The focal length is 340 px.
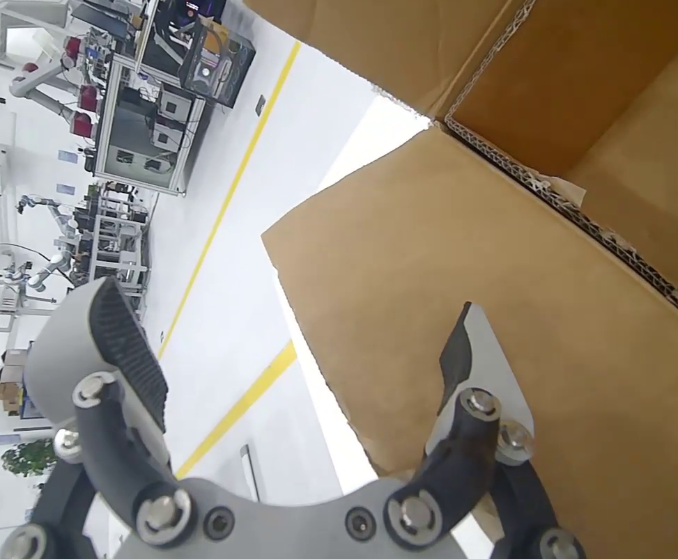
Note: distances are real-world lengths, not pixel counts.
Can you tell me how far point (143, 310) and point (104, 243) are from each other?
118.1 cm

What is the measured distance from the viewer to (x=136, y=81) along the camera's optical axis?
10.306 ft

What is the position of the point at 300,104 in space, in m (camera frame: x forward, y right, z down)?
(1.836, -0.210, -0.966)

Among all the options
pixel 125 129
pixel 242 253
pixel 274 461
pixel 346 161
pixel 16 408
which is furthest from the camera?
pixel 16 408

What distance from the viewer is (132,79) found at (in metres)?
3.12

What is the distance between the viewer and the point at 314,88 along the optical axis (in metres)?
1.75

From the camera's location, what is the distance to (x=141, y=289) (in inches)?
184.27

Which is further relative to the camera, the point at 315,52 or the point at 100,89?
the point at 100,89

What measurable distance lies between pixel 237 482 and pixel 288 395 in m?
0.81

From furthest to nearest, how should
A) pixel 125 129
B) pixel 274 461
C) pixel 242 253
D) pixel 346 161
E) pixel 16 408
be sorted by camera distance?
pixel 16 408, pixel 125 129, pixel 242 253, pixel 274 461, pixel 346 161

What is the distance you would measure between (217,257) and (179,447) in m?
1.79

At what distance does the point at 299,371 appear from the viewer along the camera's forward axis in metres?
1.56

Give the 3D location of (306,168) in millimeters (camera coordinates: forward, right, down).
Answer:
(1724, -168, -571)

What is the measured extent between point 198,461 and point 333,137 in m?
2.46

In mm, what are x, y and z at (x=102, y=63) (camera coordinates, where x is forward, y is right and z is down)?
(2685, -2111, -1964)

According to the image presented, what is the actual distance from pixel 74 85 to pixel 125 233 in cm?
219.6

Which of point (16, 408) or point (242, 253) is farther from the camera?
point (16, 408)

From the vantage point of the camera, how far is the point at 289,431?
5.139 feet

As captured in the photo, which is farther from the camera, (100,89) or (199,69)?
(100,89)

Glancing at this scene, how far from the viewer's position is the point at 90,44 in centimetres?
263.1

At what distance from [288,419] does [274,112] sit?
5.925 feet

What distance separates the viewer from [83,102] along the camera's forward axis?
10.381 ft

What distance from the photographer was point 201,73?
7.926 feet
